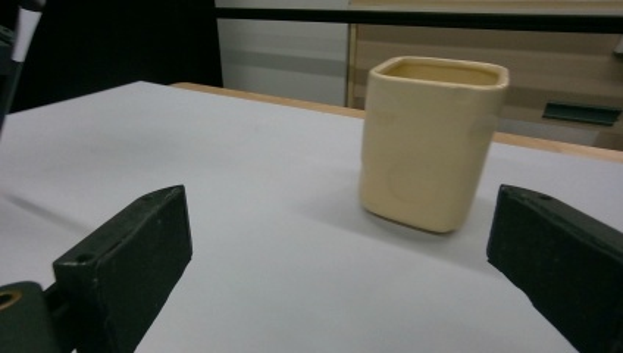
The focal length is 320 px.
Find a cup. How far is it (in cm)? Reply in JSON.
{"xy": [434, 97], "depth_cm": 18.5}
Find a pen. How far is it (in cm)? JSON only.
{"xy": [19, 41], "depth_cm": 21.2}
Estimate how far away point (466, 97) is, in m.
0.18
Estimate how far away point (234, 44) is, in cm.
171.8
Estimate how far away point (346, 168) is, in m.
0.32
